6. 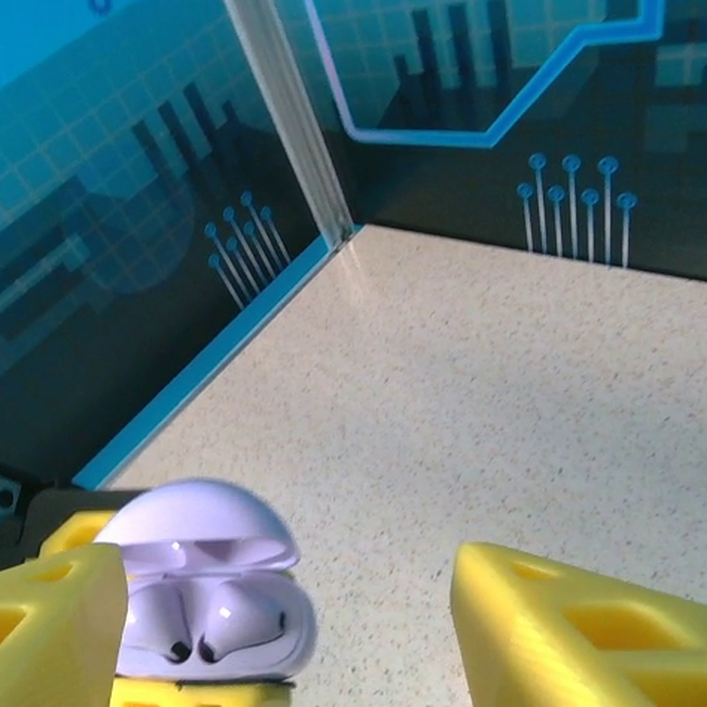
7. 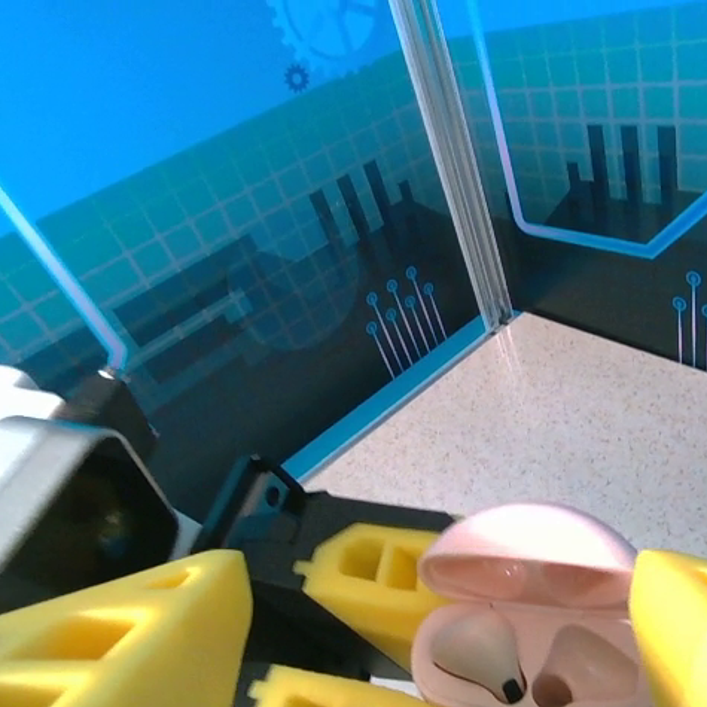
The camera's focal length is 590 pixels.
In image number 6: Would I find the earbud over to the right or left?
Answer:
left
